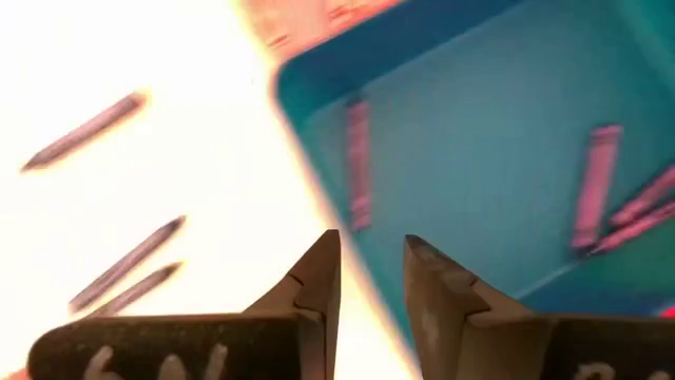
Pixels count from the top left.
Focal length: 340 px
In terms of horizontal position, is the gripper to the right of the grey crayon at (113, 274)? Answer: yes
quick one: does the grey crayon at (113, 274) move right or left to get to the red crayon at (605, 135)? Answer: right
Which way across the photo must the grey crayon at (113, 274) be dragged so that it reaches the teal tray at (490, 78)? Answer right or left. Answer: right
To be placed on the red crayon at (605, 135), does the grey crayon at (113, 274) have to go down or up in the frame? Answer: up
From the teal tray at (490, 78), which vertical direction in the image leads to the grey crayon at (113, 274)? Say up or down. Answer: down
